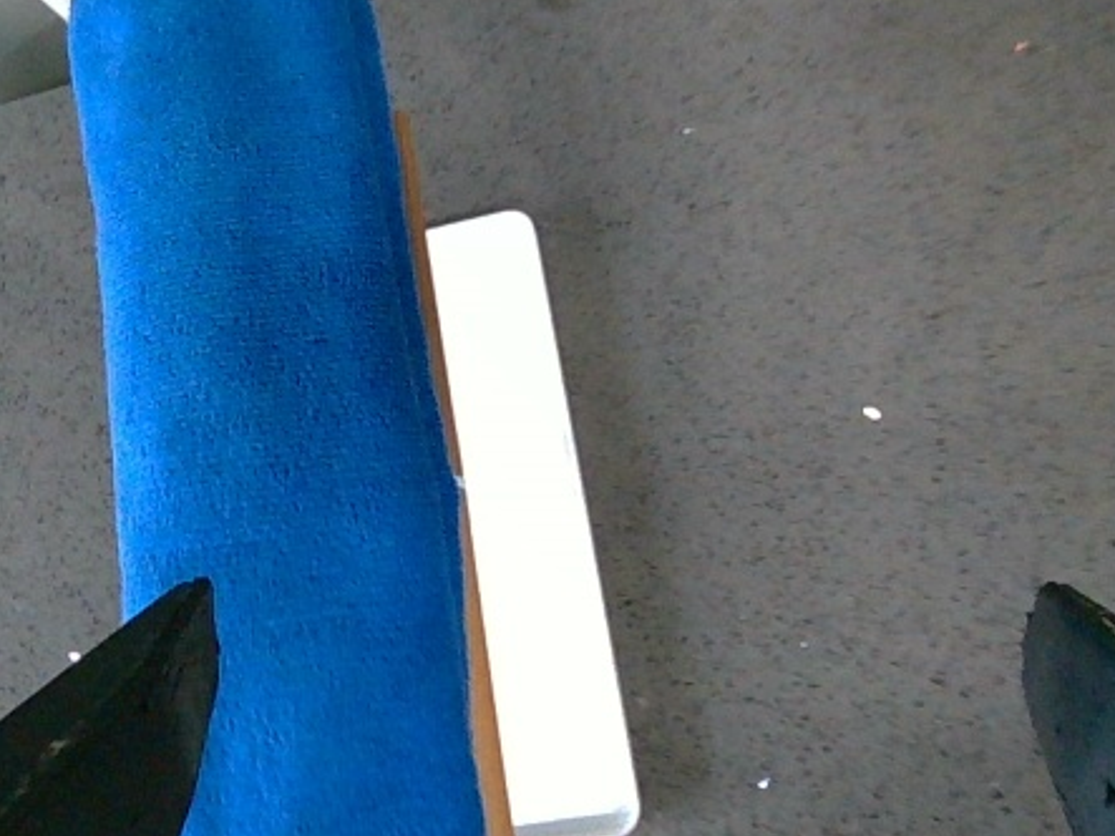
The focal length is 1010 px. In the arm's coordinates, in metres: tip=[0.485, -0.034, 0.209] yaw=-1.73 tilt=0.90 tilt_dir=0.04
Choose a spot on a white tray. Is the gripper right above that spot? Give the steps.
White tray: at (537, 525)
Going straight down, the gripper lands at: (710, 739)
Error right in the picture ≈ -0.062 m
Error up in the picture ≈ 0.078 m
Picture right, in the arm's axes = (cos(yaw), sin(yaw)) = (cos(-1.73), sin(-1.73)) = (-0.159, -0.987)
Picture up, in the arm's axes = (-sin(yaw), cos(yaw)) = (0.987, -0.159)
Move = error right × picture right + error up × picture up = -0.062 × (-0.159, -0.987) + 0.078 × (0.987, -0.159) = (0.087, 0.049) m
Target = tip + move = (0.485, -0.034) + (0.087, 0.049) = (0.572, 0.015) m
Distance to move = √(0.087² + 0.049²) = 0.100 m
Lined up (within 0.02 m)? 0.100 ≥ 0.02, so no
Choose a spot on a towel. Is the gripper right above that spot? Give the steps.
Towel: at (257, 472)
Going straight down, the gripper lands at: (710, 739)
Error right in the picture ≈ -0.099 m
Error up in the picture ≈ 0.054 m
Picture right, in the arm's axes = (cos(yaw), sin(yaw)) = (cos(-1.73), sin(-1.73)) = (-0.159, -0.987)
Picture up, in the arm's axes = (-sin(yaw), cos(yaw)) = (0.987, -0.159)
Move = error right × picture right + error up × picture up = -0.099 × (-0.159, -0.987) + 0.054 × (0.987, -0.159) = (0.069, 0.089) m
Target = tip + move = (0.485, -0.034) + (0.069, 0.089) = (0.554, 0.055) m
Distance to move = √(0.069² + 0.089²) = 0.113 m
Lined up (within 0.02 m)? 0.113 ≥ 0.02, so no
